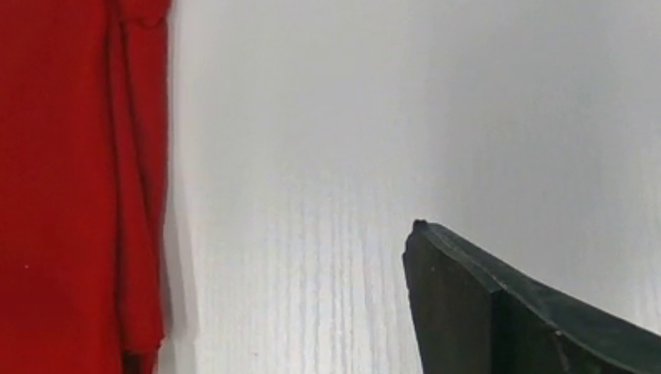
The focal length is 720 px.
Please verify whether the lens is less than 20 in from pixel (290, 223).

yep

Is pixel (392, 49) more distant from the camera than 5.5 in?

yep

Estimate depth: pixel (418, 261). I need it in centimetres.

14.2 cm

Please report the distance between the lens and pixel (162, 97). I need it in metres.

0.312 m

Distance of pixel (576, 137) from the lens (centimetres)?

25.7 cm

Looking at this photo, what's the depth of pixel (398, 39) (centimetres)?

27.9 cm

